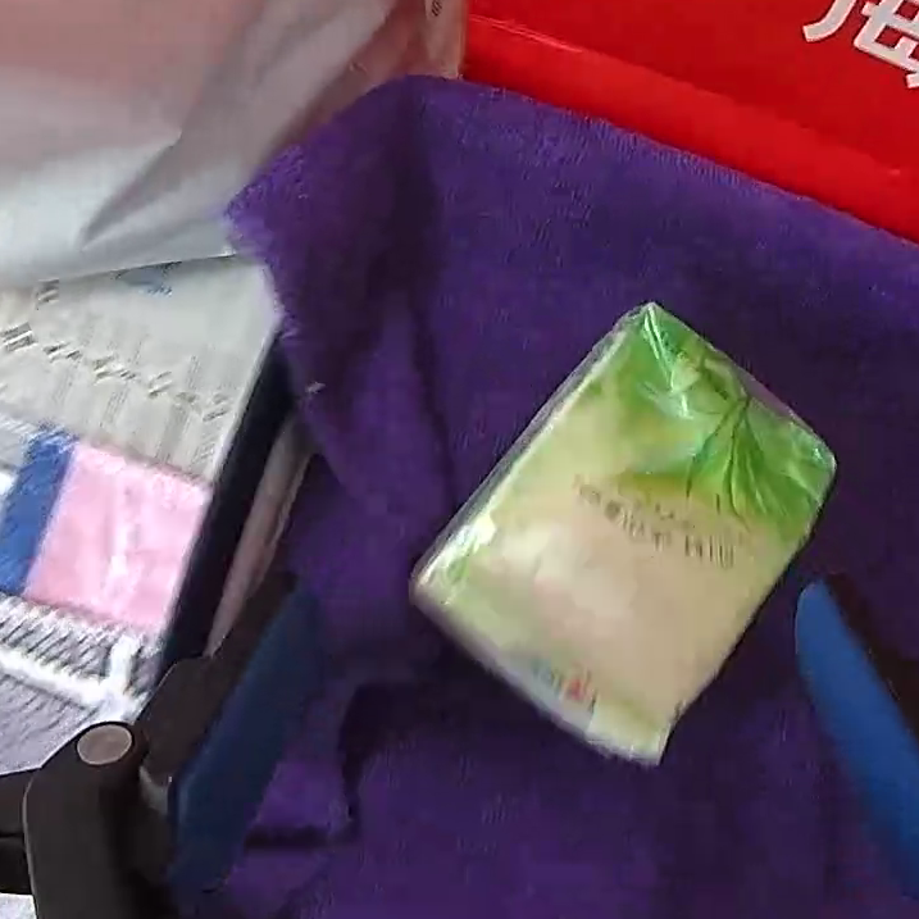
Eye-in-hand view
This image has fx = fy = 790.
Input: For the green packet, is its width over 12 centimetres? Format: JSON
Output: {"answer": false}
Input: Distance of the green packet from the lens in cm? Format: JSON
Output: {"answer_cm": 14}
